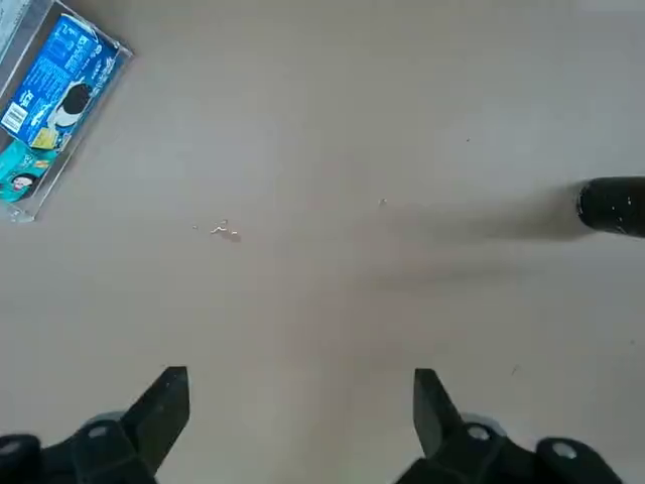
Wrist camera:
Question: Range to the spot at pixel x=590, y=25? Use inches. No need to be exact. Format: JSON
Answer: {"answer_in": 23}

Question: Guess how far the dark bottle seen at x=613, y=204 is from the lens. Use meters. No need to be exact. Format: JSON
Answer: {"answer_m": 0.55}

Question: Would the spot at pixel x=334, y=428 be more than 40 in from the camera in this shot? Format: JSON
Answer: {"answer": false}

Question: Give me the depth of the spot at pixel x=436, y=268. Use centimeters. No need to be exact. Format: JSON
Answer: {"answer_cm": 64}

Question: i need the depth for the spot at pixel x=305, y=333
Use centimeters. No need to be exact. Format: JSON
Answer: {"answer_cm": 66}

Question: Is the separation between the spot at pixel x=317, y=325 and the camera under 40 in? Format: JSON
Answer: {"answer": true}

